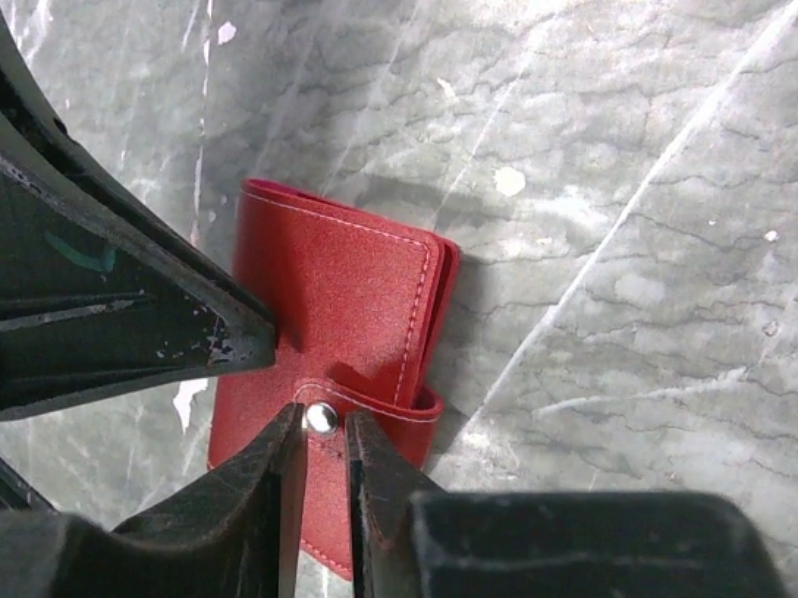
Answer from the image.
Q: Which way is the red card holder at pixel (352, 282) from the fingertips, left or right, and how far? Use a full sentence.
A: Compared with the fingertips, the red card holder sits off to the side by 0.4 centimetres right.
Q: Along the line the hand is pointing, how far ahead of the fingertips does the red card holder lie? Use a full sentence.
A: Moving straight along its axis, the tool tip reaches the level of the red card holder after 3.3 centimetres.
